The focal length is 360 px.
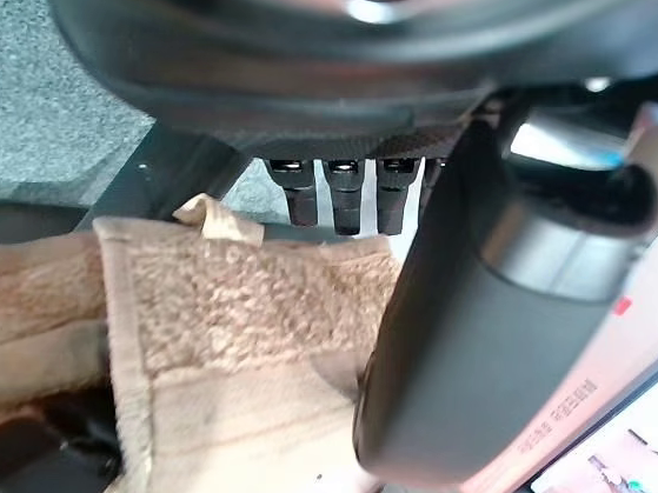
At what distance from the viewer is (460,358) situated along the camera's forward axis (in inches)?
2.57

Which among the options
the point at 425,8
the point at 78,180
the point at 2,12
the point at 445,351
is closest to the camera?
the point at 425,8

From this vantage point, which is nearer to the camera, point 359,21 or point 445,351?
point 359,21

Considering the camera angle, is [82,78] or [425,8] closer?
[425,8]

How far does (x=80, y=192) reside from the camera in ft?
1.813

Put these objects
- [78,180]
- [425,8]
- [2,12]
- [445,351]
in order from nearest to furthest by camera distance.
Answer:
[425,8] < [445,351] < [2,12] < [78,180]

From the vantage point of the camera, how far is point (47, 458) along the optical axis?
3.65 inches

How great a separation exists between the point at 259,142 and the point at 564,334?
75 millimetres

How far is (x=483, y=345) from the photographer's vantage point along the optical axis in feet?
0.204

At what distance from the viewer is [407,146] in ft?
0.247

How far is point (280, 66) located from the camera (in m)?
0.048

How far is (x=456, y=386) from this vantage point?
0.227 ft

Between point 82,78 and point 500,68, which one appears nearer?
point 500,68

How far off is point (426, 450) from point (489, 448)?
14 millimetres

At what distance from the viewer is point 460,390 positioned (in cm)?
7.0

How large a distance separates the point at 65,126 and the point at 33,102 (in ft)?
0.131

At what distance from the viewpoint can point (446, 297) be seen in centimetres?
6.1

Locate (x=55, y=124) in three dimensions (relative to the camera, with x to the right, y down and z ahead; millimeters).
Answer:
(-350, -157, 493)

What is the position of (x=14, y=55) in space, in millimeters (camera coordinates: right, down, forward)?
(-358, -218, 437)

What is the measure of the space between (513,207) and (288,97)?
36mm

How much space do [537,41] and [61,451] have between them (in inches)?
5.19

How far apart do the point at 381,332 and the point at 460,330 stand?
26 mm

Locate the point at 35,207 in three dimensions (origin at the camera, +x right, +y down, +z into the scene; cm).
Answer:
(-40.2, -5.3, 52.8)
